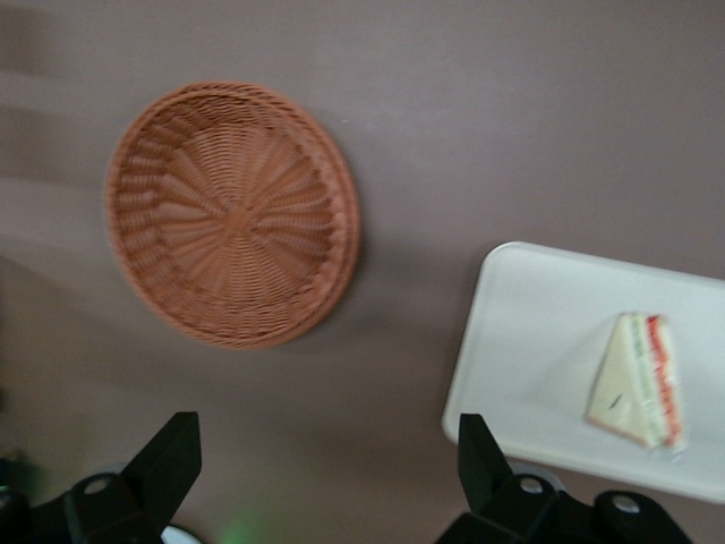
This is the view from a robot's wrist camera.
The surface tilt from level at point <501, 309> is 1°.
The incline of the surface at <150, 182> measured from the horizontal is 56°.
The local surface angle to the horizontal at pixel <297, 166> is 1°.
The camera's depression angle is 75°.
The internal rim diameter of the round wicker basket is 0.27 metres.
